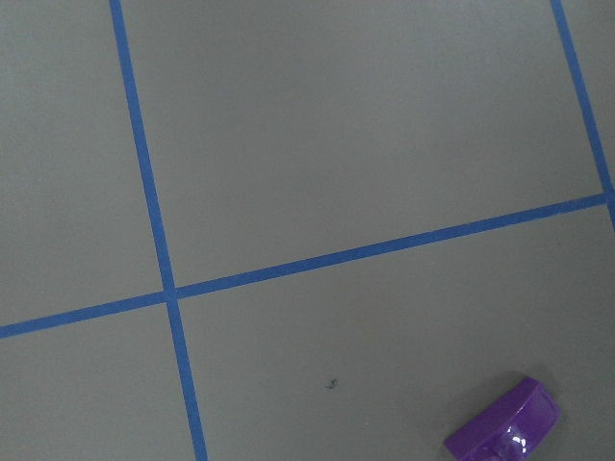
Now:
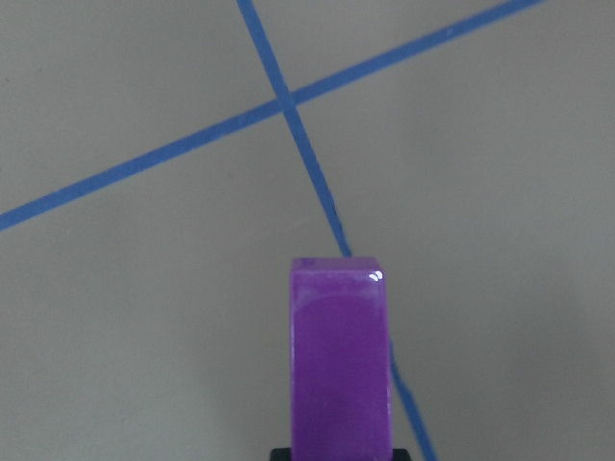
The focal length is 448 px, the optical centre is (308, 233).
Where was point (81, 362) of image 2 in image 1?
[418, 371]
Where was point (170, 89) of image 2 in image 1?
[526, 173]
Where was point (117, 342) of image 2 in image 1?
[450, 360]
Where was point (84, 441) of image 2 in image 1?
[405, 440]
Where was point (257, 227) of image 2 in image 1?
[574, 289]
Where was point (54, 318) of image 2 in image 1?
[406, 329]
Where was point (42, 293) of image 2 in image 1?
[402, 308]
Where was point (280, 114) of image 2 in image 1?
[604, 205]
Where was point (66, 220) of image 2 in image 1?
[431, 255]
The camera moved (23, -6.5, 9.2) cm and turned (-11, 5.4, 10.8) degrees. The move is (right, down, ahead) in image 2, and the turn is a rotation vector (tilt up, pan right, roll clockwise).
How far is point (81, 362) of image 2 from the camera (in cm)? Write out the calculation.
In image 1: (418, 371)
Lens distortion: small
Corrected for the turn = (418, 371) rotated by (11, -5.4, -10.8) degrees = (386, 262)
Shift in x = 386 - 81 = 305 px
Pixels from centre = 386 - 308 = 78 px
Depth = (focal length * move right - pixels from centre * move ahead) / shift = (448 * 23 - 78 * 9.2) / 305 = (10304 - 717.6) / 305 = 9586.4 / 305 = 31.4 cm
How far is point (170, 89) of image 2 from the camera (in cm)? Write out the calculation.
In image 1: (526, 173)
Lens distortion: small
Corrected for the turn = (526, 173) rotated by (11, -5.4, -10.8) degrees = (463, 49)
Shift in x = 463 - 170 = 293 px
Pixels from centre = 463 - 308 = 155 px
Depth = (focal length * move right - pixels from centre * move ahead) / shift = (448 * 23 - 155 * 9.2) / 293 = (10304 - 1426) / 293 = 8878 / 293 = 30.3 cm
